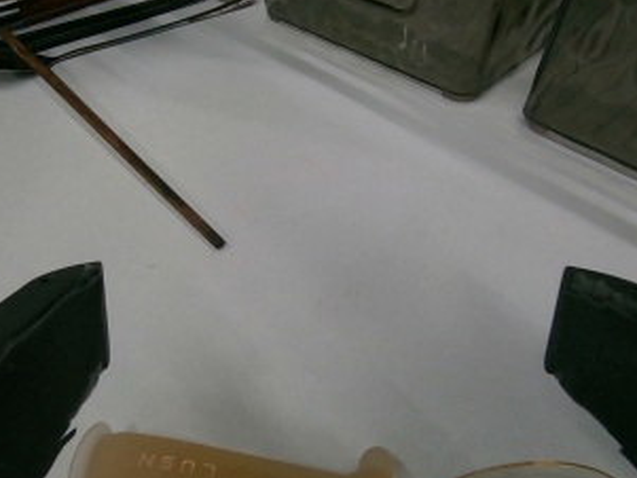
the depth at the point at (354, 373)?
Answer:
5.3 in
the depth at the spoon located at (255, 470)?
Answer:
4.5 in
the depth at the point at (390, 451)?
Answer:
4.8 in
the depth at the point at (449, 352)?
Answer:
5.5 in
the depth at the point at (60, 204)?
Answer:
7.5 in
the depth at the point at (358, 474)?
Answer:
4.6 in
